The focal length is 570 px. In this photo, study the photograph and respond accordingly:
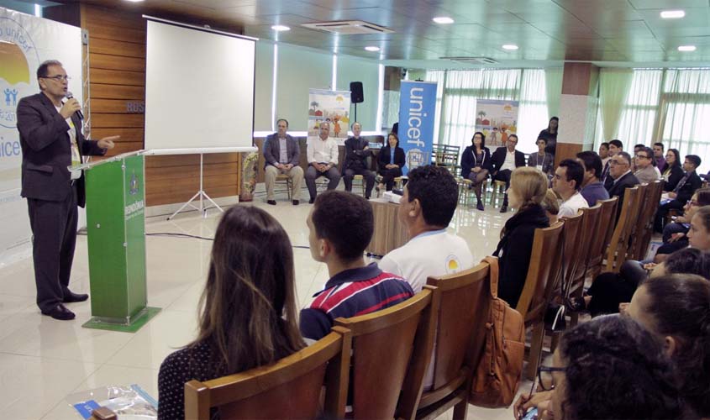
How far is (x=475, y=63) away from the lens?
1171cm

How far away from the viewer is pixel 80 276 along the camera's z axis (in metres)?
4.57

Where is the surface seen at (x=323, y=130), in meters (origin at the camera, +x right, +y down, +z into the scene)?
(-0.53, -1.32, 9.45)

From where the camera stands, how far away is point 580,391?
909mm

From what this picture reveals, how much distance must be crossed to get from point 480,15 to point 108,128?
4.48 m

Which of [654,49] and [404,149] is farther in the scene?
[404,149]

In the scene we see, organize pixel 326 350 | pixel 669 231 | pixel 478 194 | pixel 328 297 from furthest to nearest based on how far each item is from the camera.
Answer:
pixel 478 194 > pixel 669 231 > pixel 328 297 > pixel 326 350

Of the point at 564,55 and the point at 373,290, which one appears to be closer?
the point at 373,290

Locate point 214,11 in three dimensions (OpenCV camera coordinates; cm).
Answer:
(-167, -237, 679)

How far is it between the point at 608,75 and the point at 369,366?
11.9 meters

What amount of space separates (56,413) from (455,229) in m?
5.55

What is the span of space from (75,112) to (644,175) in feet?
20.8

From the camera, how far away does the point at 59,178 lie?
3.50 m

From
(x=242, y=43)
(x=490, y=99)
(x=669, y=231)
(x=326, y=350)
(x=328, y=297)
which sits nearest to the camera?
(x=326, y=350)

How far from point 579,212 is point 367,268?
1.96m

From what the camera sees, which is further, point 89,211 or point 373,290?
point 89,211

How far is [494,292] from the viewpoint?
1983 mm

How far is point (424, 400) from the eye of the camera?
1.88 meters

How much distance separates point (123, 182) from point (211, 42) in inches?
174

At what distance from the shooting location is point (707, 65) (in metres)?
10.4

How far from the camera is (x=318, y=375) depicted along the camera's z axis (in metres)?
1.28

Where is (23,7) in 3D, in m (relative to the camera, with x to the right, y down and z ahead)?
(-3.84, -2.34, 6.57)

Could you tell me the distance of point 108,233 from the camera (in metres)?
3.46
